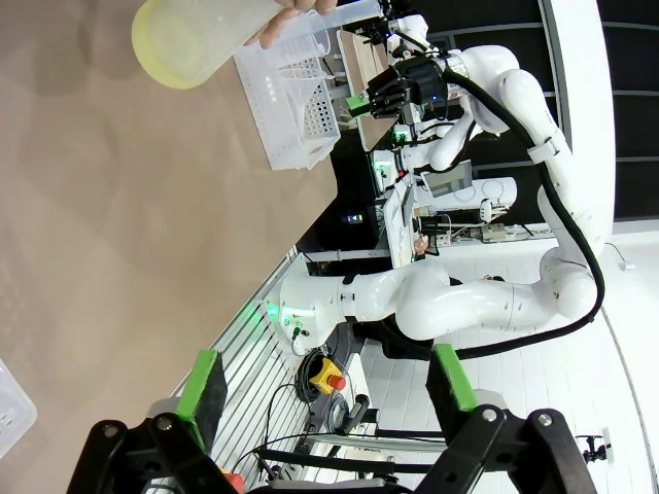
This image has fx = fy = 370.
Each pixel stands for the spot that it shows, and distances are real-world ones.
Prompt: Can you estimate how far the spot at pixel (556, 37) is from the spot at pixel (89, 54)? Roughly is fine.
Response: 4.84 m

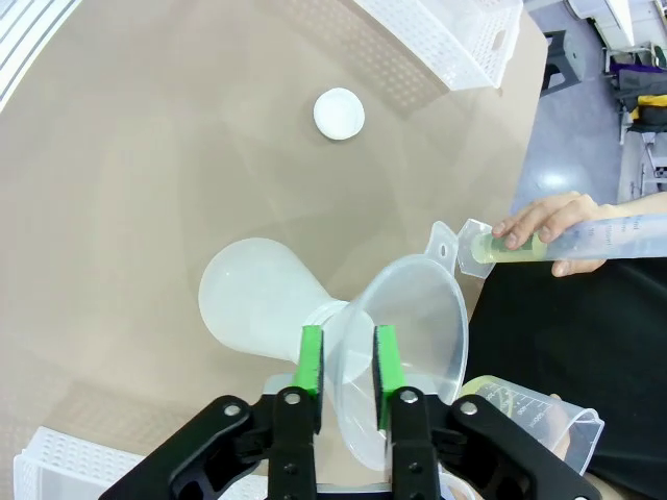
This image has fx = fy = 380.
Prompt: Can you estimate how far the spot at pixel (147, 55) is from the spot at pixel (149, 330)? Roughly is fine.
Response: 0.25 m

